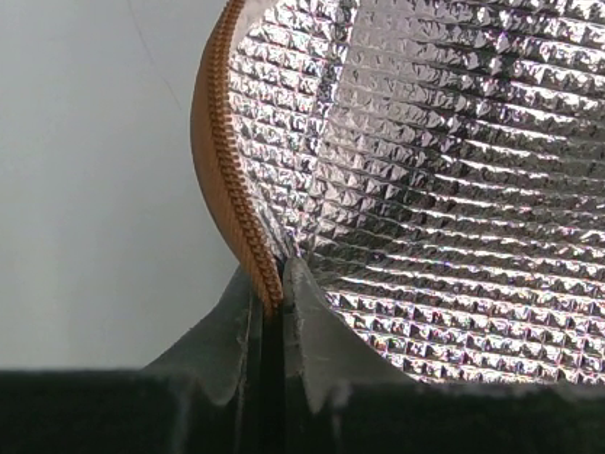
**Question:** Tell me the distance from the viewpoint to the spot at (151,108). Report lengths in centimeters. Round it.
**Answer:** around 38 centimeters

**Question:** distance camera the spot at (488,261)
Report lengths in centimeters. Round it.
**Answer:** around 16 centimeters

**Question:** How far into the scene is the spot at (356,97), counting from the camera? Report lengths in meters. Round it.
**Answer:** around 0.14 meters

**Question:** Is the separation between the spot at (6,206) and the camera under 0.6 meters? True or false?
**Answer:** true

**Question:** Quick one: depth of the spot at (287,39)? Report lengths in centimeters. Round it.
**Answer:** around 14 centimeters

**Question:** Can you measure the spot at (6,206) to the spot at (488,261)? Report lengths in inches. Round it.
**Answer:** around 12 inches

